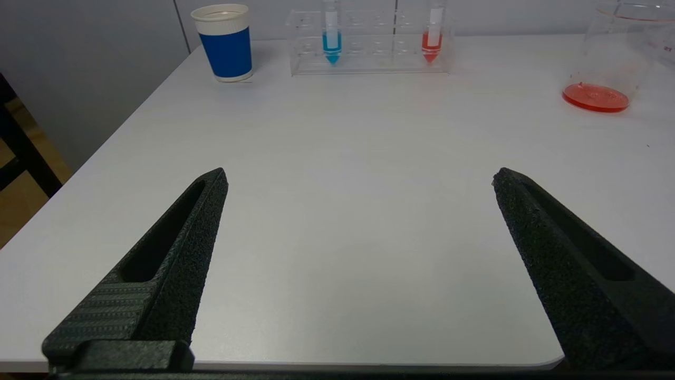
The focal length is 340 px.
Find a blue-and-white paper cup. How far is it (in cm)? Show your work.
Position in the image: (221, 20)
Opposite edges: (203, 44), (250, 41)
Size in pixels = sqrt((250 - 203)**2 + (44 - 41)**2) = 47 px
True size ~ 6.5 cm
Depth = focal length * true size / size in pixels = 340 * 6.5 / 47 = 47.0 cm
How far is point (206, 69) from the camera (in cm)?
55.5
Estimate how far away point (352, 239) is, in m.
0.271
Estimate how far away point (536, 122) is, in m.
0.397
